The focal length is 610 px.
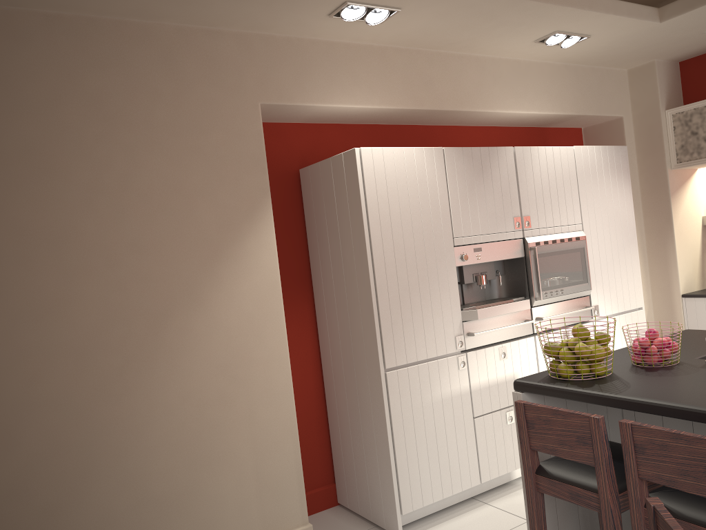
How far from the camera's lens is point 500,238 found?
13.3ft

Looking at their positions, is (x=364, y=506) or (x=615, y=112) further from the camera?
(x=615, y=112)

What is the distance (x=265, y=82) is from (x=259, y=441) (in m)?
2.04

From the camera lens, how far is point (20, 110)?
287 cm

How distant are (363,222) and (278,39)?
1.19m

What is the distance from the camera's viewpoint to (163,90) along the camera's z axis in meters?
3.23

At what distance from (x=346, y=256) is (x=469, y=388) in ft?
3.78

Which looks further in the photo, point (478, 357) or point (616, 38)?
point (616, 38)

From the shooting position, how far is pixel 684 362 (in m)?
2.68

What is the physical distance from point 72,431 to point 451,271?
7.46ft

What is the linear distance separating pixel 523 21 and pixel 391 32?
0.85 m

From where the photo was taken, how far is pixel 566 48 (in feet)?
14.9

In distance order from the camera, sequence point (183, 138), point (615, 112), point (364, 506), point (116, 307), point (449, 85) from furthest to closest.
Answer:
point (615, 112)
point (449, 85)
point (364, 506)
point (183, 138)
point (116, 307)

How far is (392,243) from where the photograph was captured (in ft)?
11.8

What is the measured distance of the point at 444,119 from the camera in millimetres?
4559

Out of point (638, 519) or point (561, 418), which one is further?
point (561, 418)

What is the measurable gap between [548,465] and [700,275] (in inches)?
150

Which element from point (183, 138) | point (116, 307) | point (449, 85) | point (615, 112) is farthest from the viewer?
point (615, 112)

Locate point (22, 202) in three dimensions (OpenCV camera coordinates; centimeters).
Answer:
(-154, -27, 285)

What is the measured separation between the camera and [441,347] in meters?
3.74

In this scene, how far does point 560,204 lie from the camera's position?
437 centimetres

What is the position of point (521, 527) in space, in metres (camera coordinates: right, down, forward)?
(0.97, 1.53, 3.51)

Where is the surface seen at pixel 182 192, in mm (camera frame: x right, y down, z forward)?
(-908, -368, 3252)
